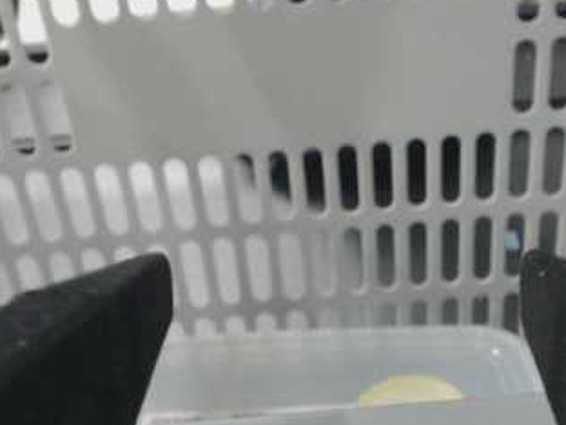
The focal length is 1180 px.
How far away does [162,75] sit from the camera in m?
0.458

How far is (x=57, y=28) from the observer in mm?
446

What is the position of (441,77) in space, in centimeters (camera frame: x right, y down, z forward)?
(6.2, -5.2, 45.6)

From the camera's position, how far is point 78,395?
0.120 meters

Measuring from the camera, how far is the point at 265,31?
1.470 ft

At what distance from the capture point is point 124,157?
47.5 centimetres

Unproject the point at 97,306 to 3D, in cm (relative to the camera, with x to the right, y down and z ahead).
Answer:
(-2.0, 1.0, 12.5)

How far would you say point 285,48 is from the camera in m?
0.451

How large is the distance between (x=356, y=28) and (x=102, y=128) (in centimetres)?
10.8

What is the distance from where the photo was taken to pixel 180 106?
0.464 m

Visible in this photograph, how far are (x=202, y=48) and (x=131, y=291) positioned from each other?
1.063ft

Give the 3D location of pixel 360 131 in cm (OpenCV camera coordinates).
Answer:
(3.1, -3.2, 46.7)

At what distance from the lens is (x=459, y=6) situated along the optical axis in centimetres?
44.3

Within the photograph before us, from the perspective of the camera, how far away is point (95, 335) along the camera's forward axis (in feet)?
0.406

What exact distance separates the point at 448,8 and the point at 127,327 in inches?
12.99
